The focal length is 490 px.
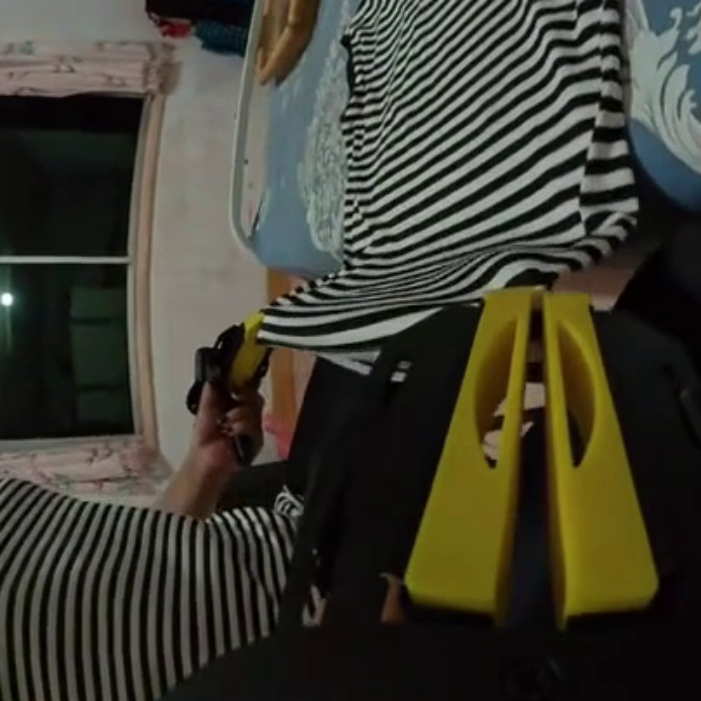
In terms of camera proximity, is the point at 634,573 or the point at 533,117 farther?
the point at 533,117

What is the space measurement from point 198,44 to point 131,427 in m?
2.96

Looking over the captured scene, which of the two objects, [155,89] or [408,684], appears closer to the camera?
[408,684]

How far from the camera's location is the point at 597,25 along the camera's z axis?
258 mm

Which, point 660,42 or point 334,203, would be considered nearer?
point 660,42

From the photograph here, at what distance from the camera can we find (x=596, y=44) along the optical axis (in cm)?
26.1

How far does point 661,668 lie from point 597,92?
12.92 inches

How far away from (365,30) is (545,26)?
506mm

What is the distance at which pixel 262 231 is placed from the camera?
56.43 inches

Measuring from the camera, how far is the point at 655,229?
10.68 inches

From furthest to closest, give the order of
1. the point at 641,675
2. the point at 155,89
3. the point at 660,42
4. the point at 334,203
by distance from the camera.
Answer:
the point at 155,89 > the point at 334,203 > the point at 660,42 > the point at 641,675

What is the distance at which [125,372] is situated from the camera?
12.741ft

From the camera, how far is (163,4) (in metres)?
2.92

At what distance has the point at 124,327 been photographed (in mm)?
3844

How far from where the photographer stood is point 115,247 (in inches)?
148.23

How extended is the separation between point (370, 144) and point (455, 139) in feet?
0.81

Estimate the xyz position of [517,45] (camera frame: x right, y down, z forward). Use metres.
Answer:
(0.127, -0.263, 0.352)

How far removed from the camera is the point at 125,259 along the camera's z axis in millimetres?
3769

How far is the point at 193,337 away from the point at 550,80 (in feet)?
11.89

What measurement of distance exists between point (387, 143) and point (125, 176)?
3776mm

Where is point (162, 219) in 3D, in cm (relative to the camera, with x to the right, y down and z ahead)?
(-143.7, -91.3, 355.0)

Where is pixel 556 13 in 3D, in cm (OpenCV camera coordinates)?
(14.2, -26.6, 30.2)

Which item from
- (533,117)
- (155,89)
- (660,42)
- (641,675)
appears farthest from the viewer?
(155,89)
